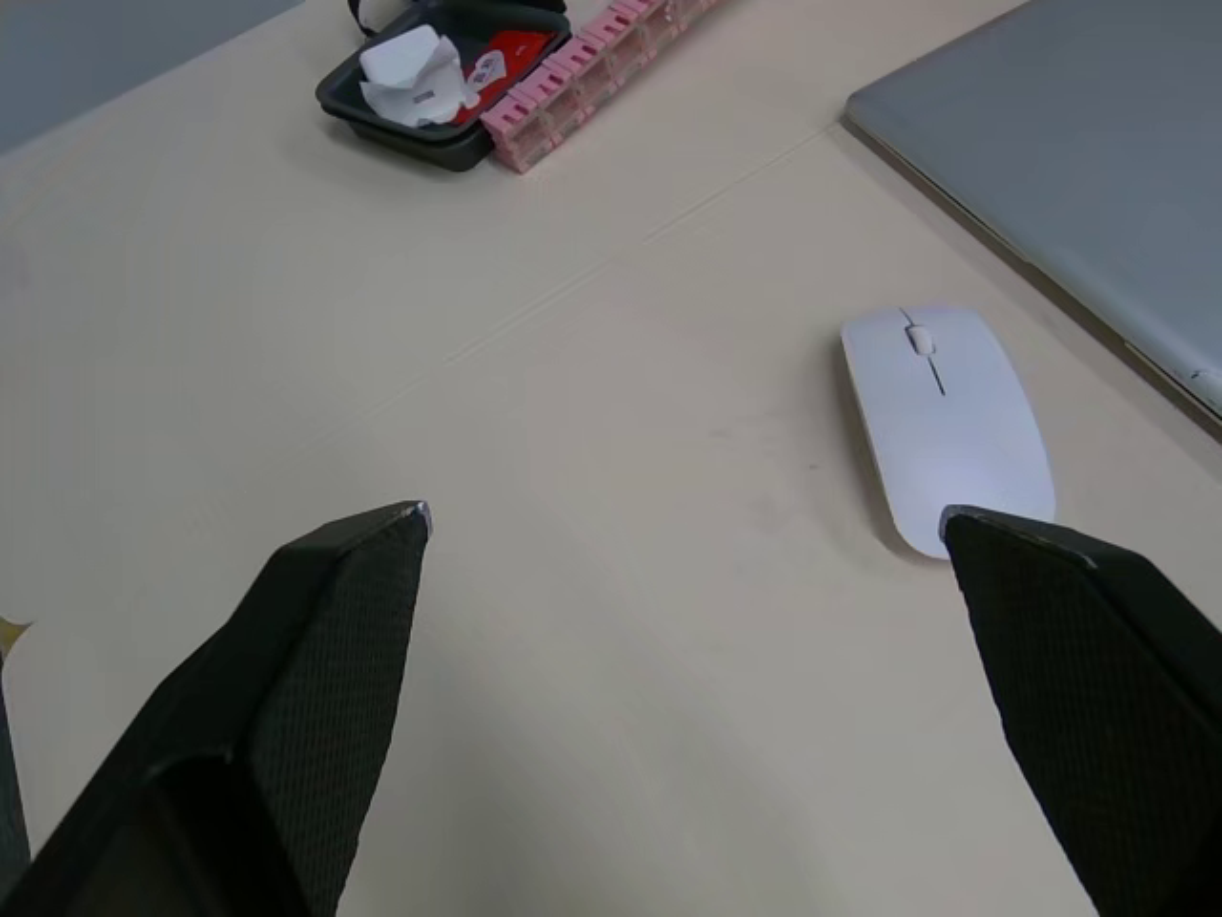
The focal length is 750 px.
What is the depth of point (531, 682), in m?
0.253
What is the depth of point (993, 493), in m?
0.249
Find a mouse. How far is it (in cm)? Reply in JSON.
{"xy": [951, 430], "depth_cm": 26.1}
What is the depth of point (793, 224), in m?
0.356
